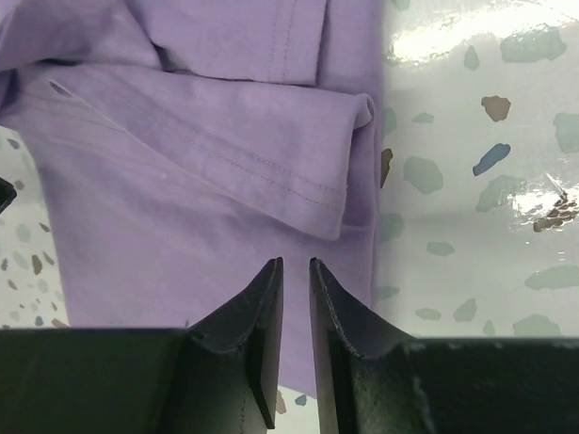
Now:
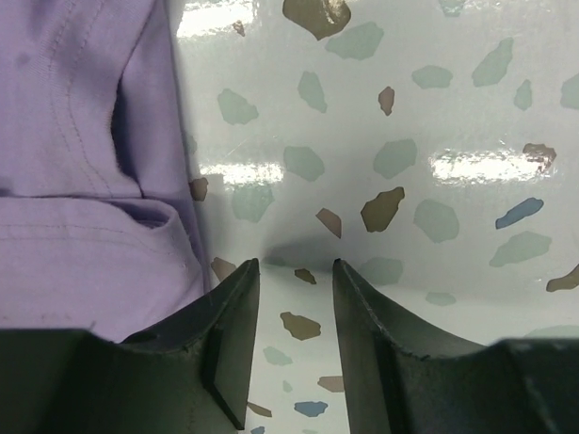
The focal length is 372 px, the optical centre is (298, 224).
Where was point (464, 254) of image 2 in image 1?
[452, 203]
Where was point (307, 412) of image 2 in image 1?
hidden
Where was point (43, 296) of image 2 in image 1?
[133, 267]
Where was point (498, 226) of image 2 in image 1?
[475, 173]
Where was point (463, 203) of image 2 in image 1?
[441, 156]
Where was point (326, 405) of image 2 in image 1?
hidden
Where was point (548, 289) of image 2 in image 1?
[536, 230]
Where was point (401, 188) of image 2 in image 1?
[389, 150]
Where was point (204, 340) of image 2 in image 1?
on the gripper
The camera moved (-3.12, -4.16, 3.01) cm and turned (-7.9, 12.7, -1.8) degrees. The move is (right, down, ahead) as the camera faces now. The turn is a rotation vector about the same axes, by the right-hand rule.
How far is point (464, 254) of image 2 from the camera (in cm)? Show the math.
In image 1: (452, 203)
Lens distortion: small
Corrected for the turn = (452, 203) rotated by (7.9, -12.7, 1.8) degrees = (365, 157)
Parallax in x = 365 - 464 = -99 px
Pixels from centre = 365 - 298 = 67 px
Depth = (focal length × move right - pixels from centre × move ahead) / parallax = (372 × (-3.12) - 67 × 3.01) / (-99) = (-1160.64 - 201.67) / (-99) = -1362.31 / (-99) = 13.8 cm
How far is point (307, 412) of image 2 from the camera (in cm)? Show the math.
In image 1: hidden, so can't triangulate
Depth by eye ≈ 19.7 cm
